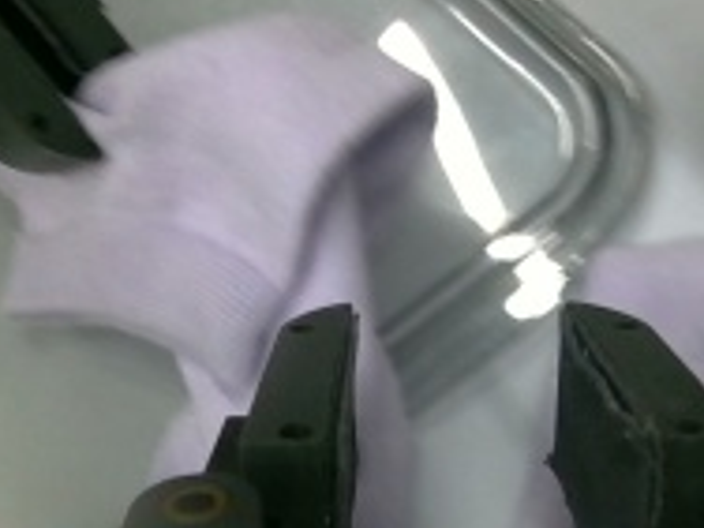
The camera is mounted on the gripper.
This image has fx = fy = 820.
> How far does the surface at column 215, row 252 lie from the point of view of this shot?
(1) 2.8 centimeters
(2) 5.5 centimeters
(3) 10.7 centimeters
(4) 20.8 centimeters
(3)
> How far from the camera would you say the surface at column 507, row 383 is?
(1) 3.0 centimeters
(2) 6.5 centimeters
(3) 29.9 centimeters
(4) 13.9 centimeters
(4)
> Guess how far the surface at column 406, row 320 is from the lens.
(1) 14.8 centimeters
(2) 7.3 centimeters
(1)
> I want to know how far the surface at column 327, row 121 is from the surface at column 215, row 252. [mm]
22 millimeters
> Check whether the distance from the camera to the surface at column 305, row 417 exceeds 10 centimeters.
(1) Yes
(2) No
(2)
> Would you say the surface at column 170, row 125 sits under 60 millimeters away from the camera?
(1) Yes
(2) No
(2)
